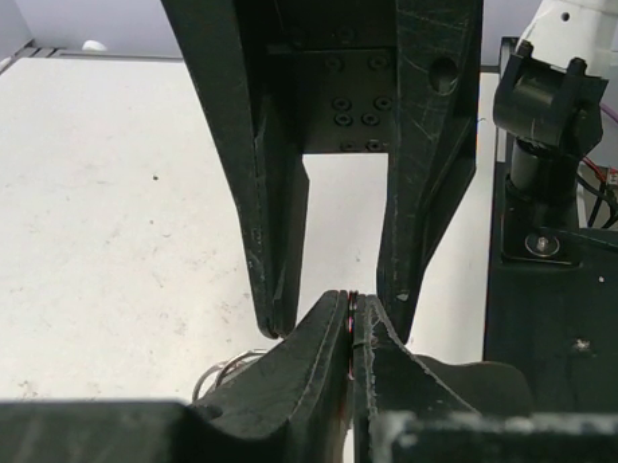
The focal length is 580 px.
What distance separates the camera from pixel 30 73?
0.89m

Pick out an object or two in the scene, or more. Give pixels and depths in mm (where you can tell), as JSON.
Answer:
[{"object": "black base plate", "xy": [566, 298], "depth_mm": 466}, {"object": "white tabletop", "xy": [8, 218], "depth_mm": 652}, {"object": "keyring", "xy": [348, 328]}]

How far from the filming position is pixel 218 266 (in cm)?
55.7

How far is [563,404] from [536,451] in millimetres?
426

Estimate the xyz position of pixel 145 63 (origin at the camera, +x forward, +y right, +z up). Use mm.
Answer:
(863, -230, 240)

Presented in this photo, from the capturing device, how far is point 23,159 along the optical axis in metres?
0.73

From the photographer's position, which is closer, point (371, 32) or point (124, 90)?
point (371, 32)

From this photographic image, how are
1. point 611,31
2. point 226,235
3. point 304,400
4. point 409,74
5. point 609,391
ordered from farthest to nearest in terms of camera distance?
point 226,235, point 611,31, point 609,391, point 409,74, point 304,400

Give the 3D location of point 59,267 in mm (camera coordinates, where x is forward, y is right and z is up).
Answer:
(587, -237, -35)

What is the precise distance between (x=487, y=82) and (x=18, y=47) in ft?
2.42

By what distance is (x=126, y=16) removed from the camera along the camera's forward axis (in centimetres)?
91.5

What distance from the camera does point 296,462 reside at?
0.06 metres

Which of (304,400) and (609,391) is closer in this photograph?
(304,400)

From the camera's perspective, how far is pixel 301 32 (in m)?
0.18

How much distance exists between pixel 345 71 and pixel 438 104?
45 millimetres

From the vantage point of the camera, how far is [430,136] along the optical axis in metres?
0.16

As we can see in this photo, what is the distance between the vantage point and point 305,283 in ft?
1.72

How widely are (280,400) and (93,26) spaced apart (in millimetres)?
987
